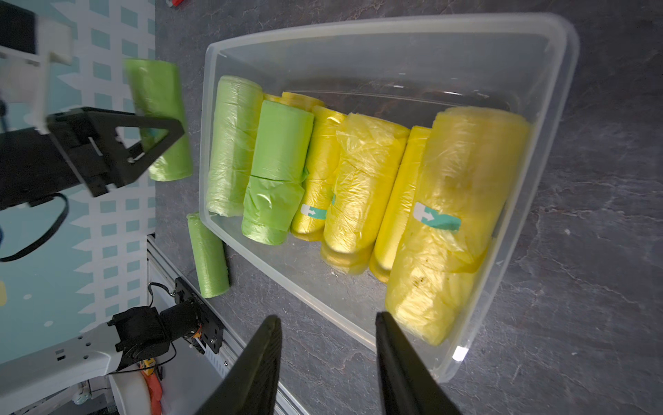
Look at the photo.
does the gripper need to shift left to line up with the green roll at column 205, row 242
yes
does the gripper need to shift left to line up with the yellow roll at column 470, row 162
no
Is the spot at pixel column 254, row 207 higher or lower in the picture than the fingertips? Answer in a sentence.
In the picture, the spot at pixel column 254, row 207 appears higher than the fingertips.
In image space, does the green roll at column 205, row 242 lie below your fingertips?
No.
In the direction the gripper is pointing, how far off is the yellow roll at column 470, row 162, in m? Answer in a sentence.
The yellow roll at column 470, row 162 lies ahead of the gripper tips, along the gripper axis, by 0.058 meters.
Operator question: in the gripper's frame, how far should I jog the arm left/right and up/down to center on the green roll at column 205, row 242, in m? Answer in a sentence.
To center the green roll at column 205, row 242 on the tool axis, the gripper moves 0.216 meters left and 0.157 meters down.
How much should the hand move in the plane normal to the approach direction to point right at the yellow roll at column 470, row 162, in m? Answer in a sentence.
The in-plane displacement from the gripper axis to the yellow roll at column 470, row 162 amounts to 0.076 meters right and 0.050 meters up.
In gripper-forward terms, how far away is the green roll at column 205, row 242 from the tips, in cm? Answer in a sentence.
The green roll at column 205, row 242 lies ahead of the gripper tips, along the gripper axis, by 27.2 centimeters.
